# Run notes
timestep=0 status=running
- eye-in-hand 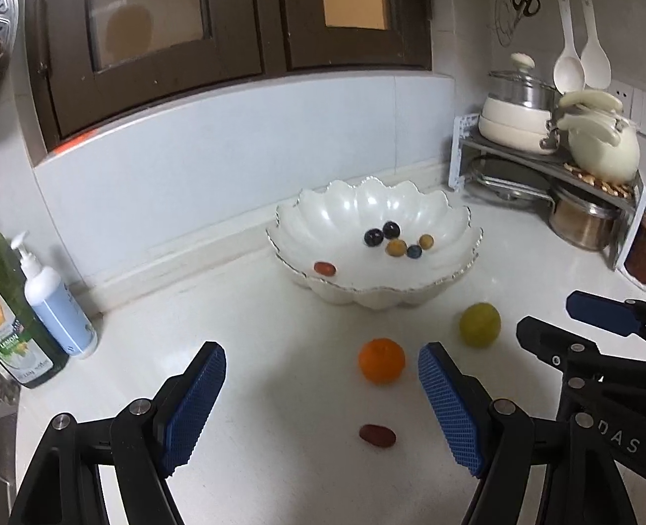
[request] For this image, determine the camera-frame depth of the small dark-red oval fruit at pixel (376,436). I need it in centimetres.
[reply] 22.6
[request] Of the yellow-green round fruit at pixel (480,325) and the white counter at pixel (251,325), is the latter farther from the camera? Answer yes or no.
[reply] Yes
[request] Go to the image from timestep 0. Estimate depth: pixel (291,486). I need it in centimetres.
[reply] 20.4
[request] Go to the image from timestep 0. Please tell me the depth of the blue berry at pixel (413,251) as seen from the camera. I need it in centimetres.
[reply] 41.9
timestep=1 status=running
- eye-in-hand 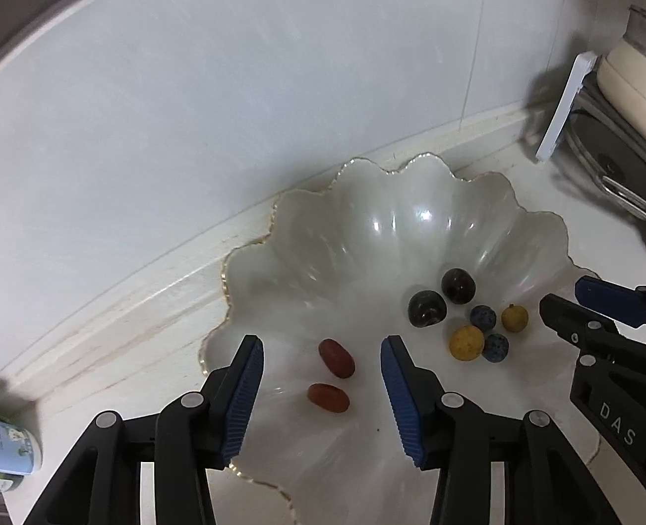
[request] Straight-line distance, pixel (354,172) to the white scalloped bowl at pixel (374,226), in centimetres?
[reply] 4.7
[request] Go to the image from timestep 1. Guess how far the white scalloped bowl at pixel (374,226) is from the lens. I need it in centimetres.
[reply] 24.7
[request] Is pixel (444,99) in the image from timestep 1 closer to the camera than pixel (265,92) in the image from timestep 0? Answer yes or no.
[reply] Yes
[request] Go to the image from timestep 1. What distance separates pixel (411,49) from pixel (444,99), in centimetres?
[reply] 7.7
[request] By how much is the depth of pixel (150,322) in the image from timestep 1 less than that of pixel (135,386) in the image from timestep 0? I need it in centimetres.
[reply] 4.7
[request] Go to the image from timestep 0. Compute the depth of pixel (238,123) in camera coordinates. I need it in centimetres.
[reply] 38.6
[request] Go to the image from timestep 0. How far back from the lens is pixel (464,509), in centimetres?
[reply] 16.7
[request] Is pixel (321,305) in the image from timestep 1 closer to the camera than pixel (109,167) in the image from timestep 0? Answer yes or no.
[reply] Yes
